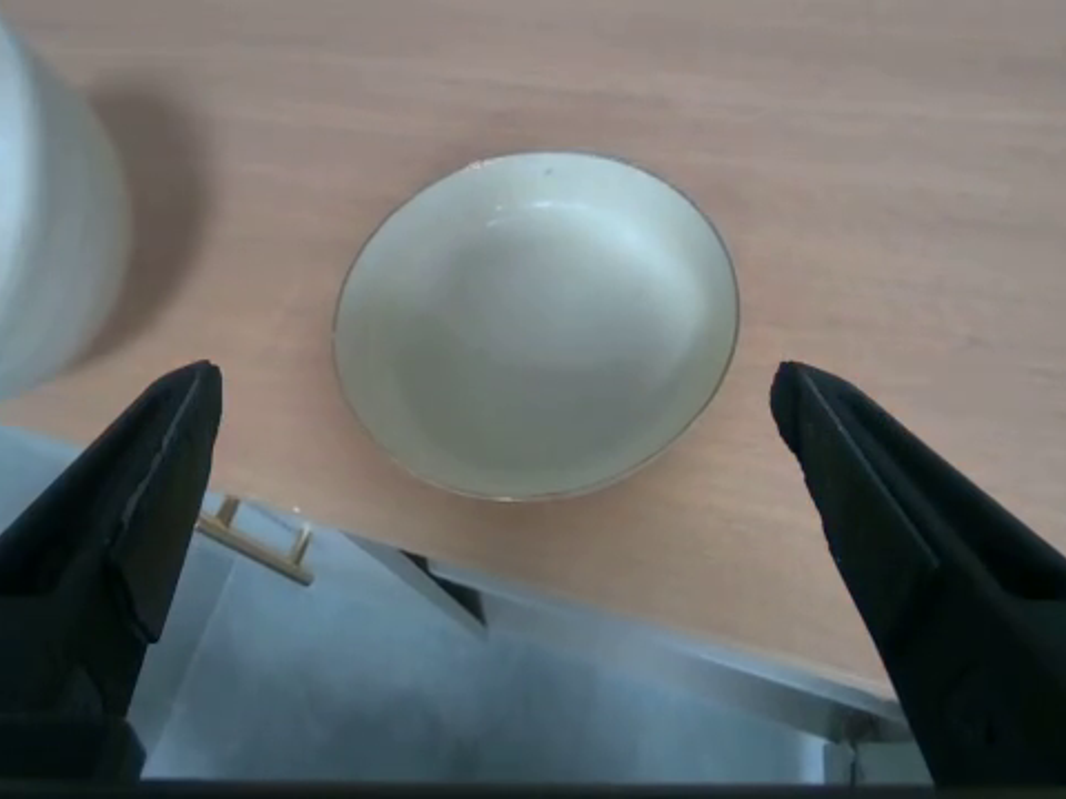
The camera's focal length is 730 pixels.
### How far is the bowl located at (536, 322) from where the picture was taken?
Maybe 26.7 centimetres.

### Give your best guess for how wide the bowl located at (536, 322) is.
Maybe 14.2 centimetres.

